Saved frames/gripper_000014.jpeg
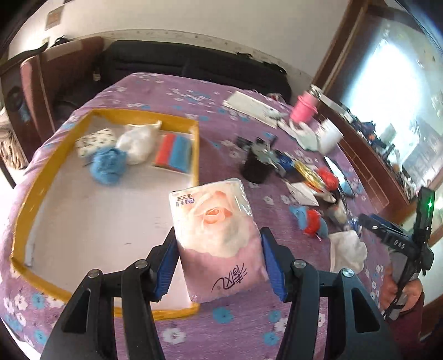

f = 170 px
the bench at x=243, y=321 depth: 151 mm
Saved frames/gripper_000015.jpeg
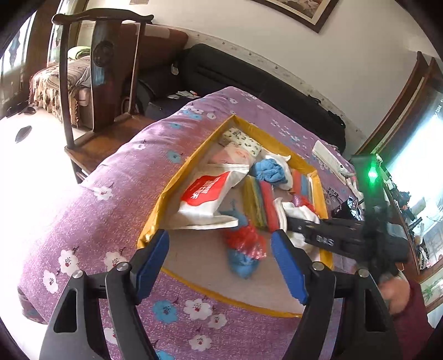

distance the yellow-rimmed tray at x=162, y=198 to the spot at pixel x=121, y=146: 558 mm
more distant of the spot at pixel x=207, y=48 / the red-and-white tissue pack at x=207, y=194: The spot at pixel x=207, y=48
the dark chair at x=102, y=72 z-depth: 417 mm
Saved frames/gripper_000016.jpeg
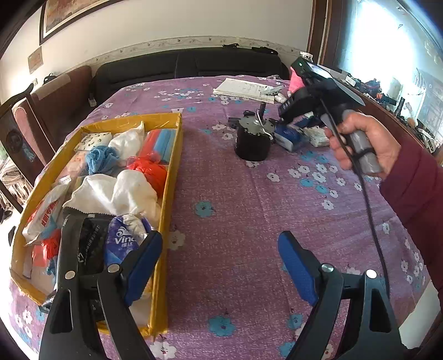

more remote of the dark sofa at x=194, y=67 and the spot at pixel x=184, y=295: The dark sofa at x=194, y=67
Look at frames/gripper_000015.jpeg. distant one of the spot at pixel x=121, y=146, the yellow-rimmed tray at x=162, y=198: The spot at pixel x=121, y=146
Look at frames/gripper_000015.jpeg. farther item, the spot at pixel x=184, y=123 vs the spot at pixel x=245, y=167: The spot at pixel x=184, y=123
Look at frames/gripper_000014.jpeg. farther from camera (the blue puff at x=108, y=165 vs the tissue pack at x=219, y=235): The blue puff
